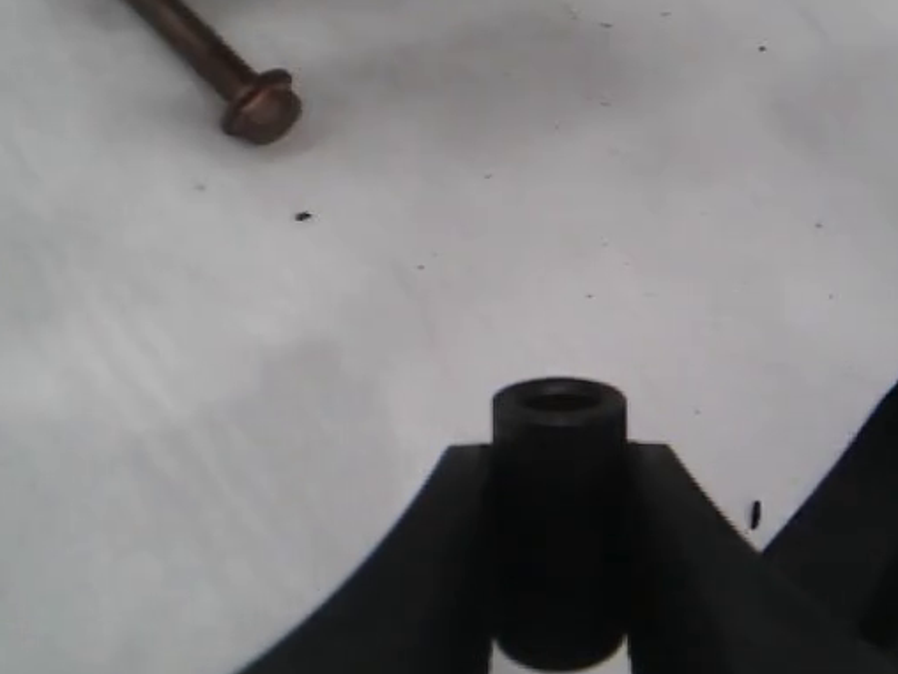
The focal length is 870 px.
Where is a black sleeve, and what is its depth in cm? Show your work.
Position in the image: (561, 558)
Edges: (554, 673), (558, 379)
Size in the image = √((558 - 554)² + (673 - 379)²) = 294 px
Physical size ≈ 3.6 cm
Distance from the camera = focal length · physical size / size in the image = 870 · 3.6 / 294 = 10.7 cm
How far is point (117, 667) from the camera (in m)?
0.151
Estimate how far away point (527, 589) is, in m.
0.106
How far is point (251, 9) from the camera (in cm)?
22.5
